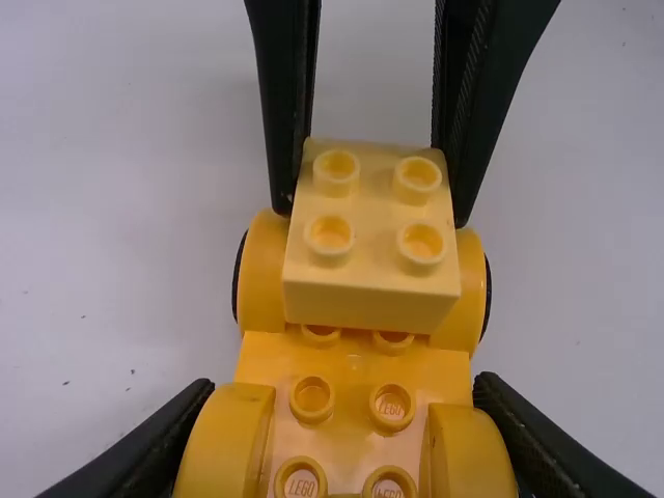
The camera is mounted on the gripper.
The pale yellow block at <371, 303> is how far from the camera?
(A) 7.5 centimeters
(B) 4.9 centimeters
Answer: A
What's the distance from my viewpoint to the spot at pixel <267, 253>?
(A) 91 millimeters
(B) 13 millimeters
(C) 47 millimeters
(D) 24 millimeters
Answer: A
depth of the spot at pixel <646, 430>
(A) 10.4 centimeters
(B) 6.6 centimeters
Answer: A
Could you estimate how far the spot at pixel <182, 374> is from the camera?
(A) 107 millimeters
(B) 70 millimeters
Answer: A
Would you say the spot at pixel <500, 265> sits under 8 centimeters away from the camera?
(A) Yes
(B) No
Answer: B
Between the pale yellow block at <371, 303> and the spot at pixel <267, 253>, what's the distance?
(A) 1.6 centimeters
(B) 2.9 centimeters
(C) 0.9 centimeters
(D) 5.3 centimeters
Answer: B
